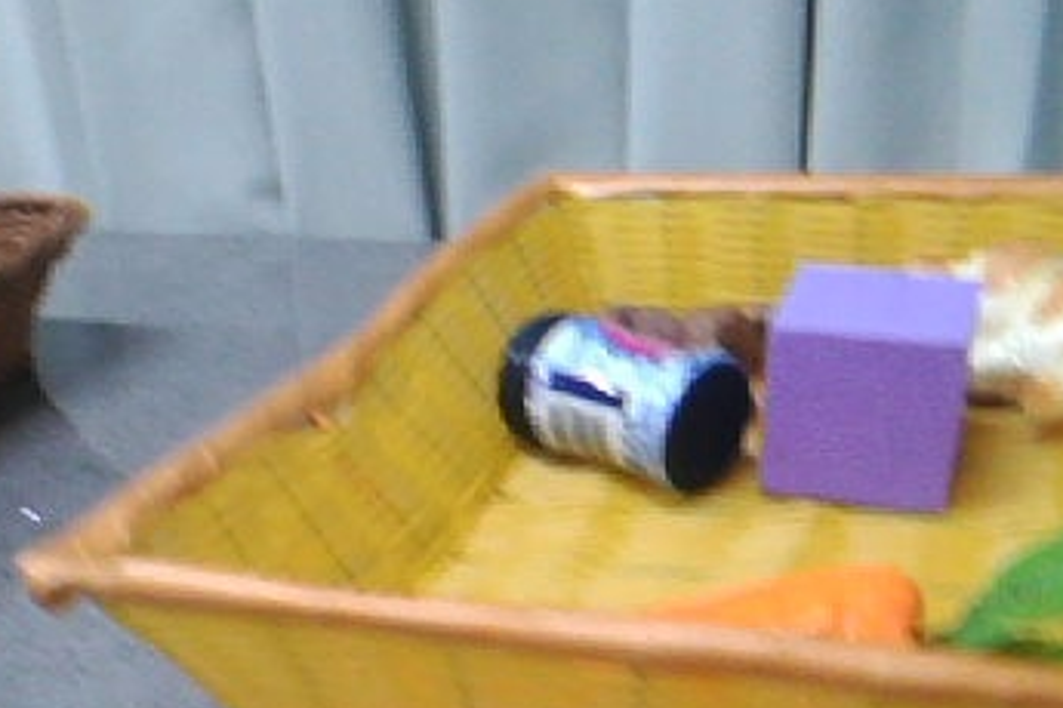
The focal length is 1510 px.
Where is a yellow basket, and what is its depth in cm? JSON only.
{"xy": [358, 500], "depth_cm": 44.8}
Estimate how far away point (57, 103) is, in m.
0.854
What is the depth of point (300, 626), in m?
0.308
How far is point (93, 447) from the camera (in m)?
0.589
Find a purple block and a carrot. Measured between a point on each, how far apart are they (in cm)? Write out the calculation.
Purple block: at (864, 343), depth ≈ 45.9 cm
Carrot: at (851, 604), depth ≈ 34.6 cm
Offset in the image plane ≈ 7.7 cm
Depth offset = 45.9 - 34.6 = 11.3 cm
Straight-line distance = √(offset in the image plane² + depth offset²) = √(7.7² + 11.3²) = 13.7 cm
